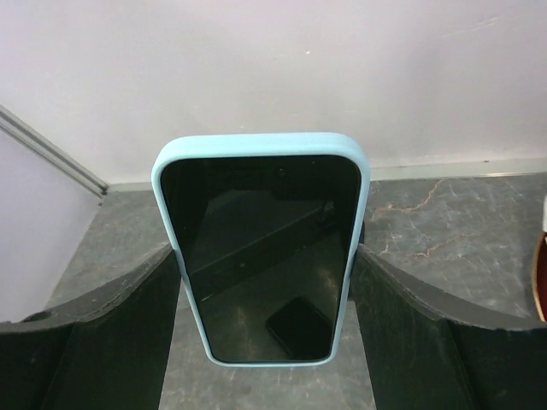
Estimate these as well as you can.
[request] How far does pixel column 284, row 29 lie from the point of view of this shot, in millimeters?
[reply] 360mm.
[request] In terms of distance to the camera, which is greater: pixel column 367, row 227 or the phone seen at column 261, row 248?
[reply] Pixel column 367, row 227.
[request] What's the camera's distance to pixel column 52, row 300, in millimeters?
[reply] 638mm.
